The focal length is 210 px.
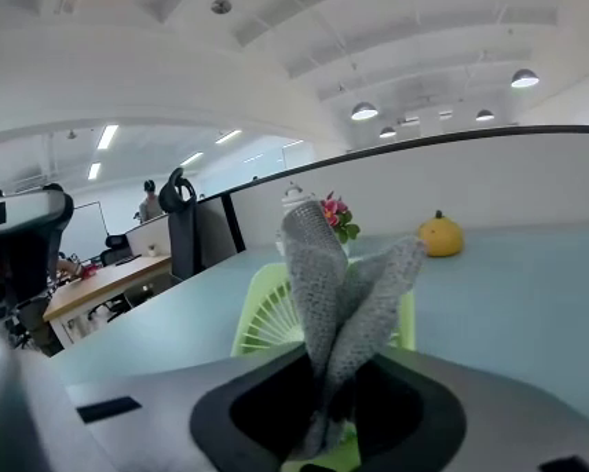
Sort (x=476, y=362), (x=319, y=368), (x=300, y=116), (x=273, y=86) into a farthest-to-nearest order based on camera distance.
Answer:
1. (x=300, y=116)
2. (x=273, y=86)
3. (x=476, y=362)
4. (x=319, y=368)

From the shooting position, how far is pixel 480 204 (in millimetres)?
380

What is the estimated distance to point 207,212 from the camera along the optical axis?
94.6 centimetres

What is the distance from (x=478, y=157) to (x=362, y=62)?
455.6 cm

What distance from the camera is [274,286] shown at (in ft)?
0.535

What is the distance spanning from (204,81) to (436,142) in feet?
10.374

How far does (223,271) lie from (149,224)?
115.4 cm

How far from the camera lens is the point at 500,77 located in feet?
8.341

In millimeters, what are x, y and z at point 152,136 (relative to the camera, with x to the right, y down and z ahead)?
(-3194, -2116, 4001)

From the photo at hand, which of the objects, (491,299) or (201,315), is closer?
(491,299)

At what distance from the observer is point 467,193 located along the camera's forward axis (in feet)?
1.293

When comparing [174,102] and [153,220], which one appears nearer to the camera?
[153,220]

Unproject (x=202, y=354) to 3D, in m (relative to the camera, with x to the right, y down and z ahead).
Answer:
(-0.132, 0.162, 0.262)

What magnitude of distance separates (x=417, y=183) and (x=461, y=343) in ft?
1.380

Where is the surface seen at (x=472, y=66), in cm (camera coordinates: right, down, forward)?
(385.0, -398.2, 280.3)

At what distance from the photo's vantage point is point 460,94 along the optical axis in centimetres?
335.4

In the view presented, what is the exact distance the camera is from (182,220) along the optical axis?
90.0cm

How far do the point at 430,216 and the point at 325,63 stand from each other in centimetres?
436.0

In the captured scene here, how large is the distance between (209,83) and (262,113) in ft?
3.423

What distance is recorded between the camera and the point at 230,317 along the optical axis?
348 millimetres

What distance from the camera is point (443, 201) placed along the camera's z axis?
0.433 meters

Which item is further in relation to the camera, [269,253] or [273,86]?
[273,86]

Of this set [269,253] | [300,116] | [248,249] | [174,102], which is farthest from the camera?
[300,116]
